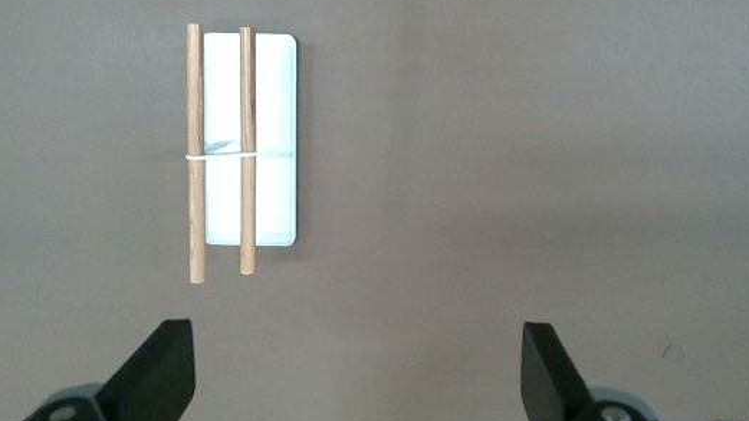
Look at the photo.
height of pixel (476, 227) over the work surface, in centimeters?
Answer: 0.0
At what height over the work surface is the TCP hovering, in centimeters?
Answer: 47.7
